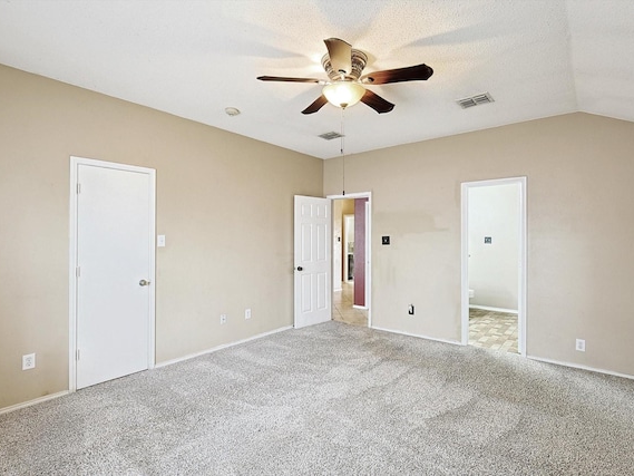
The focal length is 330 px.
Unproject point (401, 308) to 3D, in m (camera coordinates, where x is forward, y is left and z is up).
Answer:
(4.80, -1.23, -1.01)

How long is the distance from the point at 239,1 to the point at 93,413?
311 centimetres

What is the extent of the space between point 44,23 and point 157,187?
1.68 m

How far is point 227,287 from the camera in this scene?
431cm

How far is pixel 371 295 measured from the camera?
16.8 ft

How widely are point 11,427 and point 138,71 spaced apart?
9.36 ft

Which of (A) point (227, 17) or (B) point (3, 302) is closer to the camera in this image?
(A) point (227, 17)

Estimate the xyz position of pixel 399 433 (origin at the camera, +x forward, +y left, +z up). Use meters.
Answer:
(2.33, -0.58, -1.37)

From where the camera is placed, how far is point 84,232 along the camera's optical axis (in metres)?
3.10

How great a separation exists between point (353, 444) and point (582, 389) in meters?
2.27

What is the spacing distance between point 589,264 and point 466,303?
136cm

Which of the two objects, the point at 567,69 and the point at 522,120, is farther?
the point at 522,120

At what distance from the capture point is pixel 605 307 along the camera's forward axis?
329 cm

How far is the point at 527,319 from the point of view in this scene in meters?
3.74

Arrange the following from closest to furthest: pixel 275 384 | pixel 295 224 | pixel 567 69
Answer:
pixel 567 69 → pixel 275 384 → pixel 295 224

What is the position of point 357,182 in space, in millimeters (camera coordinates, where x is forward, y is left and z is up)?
(5323, -643, 890)

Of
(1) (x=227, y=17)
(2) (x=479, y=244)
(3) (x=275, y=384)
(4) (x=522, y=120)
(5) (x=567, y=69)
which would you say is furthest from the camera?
(2) (x=479, y=244)

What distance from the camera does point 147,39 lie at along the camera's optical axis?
2.31 meters

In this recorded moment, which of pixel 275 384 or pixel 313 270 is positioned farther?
pixel 313 270

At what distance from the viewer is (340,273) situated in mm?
9344

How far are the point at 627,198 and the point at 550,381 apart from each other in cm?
193

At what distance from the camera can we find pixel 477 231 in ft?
21.7

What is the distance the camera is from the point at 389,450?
214 cm
